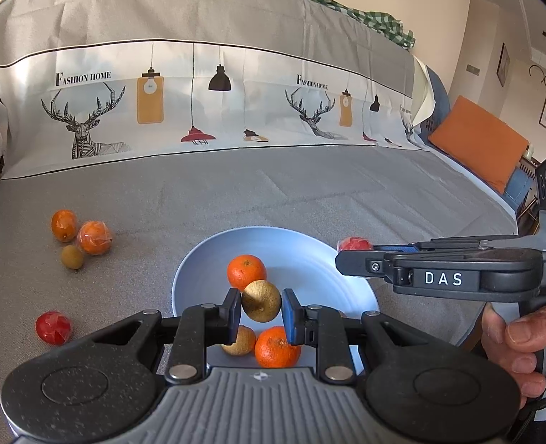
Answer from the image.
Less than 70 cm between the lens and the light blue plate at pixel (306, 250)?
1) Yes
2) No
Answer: 1
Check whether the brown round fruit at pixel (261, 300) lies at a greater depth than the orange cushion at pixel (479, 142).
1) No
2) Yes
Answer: 1
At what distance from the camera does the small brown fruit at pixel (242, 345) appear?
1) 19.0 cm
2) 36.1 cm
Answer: 1
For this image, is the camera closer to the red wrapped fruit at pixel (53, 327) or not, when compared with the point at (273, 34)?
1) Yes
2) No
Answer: 1
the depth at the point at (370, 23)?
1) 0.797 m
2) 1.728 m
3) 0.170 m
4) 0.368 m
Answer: 1
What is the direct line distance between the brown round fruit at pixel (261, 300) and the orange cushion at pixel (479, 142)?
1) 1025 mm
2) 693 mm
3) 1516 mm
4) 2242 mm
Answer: 3
